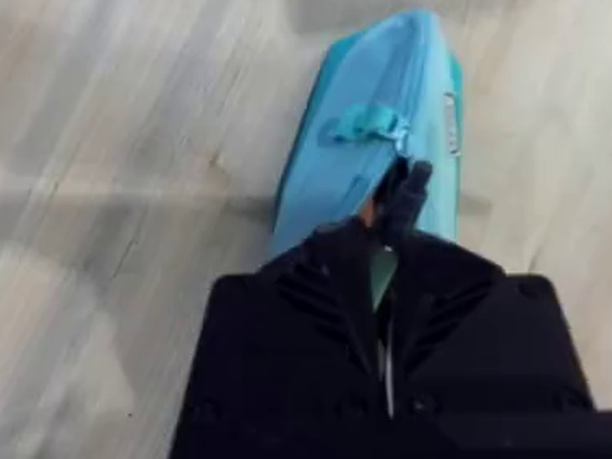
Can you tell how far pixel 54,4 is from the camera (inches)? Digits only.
11.9
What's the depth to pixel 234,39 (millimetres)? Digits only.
323
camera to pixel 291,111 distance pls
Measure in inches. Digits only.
13.1
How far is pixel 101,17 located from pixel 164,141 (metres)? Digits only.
0.069
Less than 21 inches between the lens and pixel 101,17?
yes
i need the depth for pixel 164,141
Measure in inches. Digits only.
12.7
